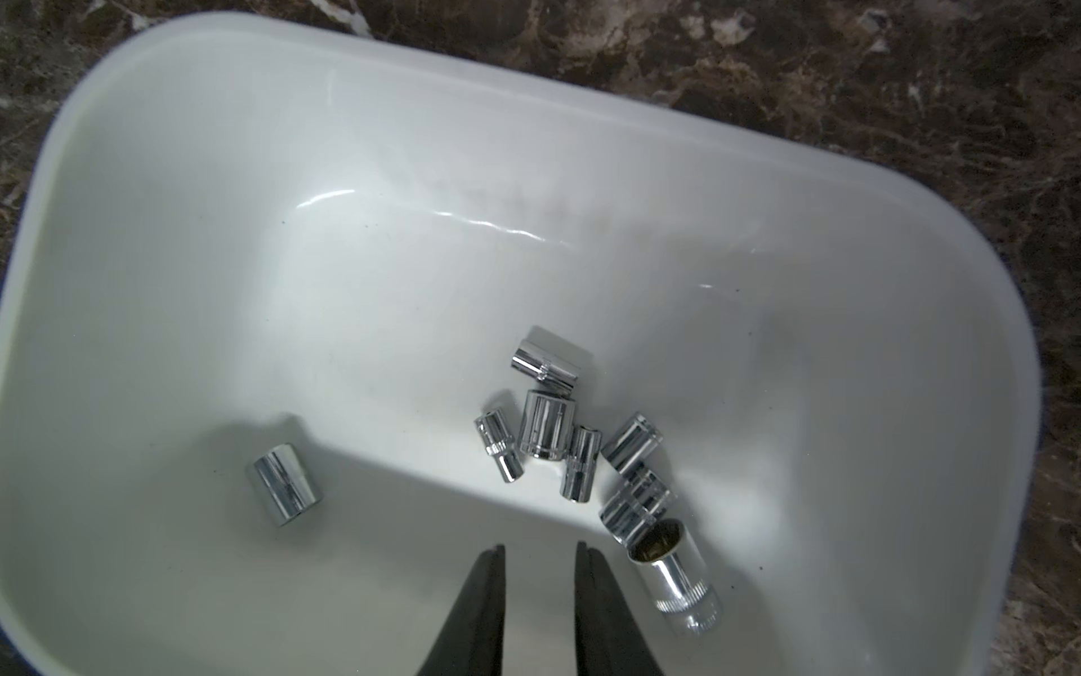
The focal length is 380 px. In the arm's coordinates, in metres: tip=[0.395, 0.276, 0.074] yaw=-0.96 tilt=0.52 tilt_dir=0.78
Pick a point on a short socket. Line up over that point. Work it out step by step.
Short socket: at (549, 412)
Spot straight below the gripper: (551, 489)
Gap right in the image ≈ 0.001 m
Gap up in the image ≈ 0.029 m
Image right, in the arm's axes = (cos(yaw), sin(yaw)) = (cos(-0.96), sin(-0.96)) = (0.574, -0.819)
Image up, in the arm's axes = (-sin(yaw), cos(yaw)) = (0.819, 0.574)
Move = gap right × image right + gap up × image up = 0.001 × (0.574, -0.819) + 0.029 × (0.819, 0.574) = (0.024, 0.016) m
New position = tip + move = (0.395, 0.276) + (0.024, 0.016) = (0.419, 0.292) m
Distance to move = √(0.024² + 0.016²) = 0.029 m
Already lined up (within 0.02 m)? 0.029 ≥ 0.02, so no
